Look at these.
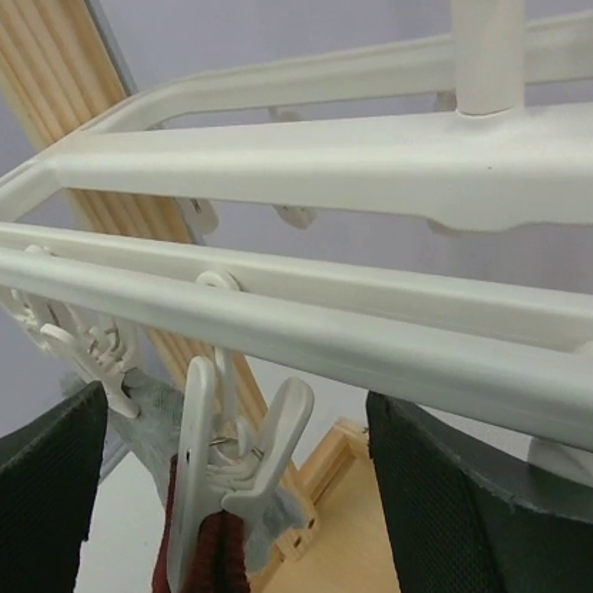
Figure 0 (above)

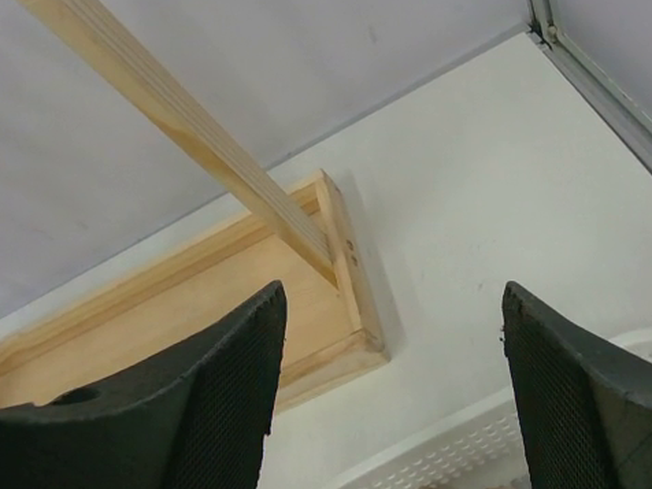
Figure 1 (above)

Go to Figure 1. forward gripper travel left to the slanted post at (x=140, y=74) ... 214 millimeters
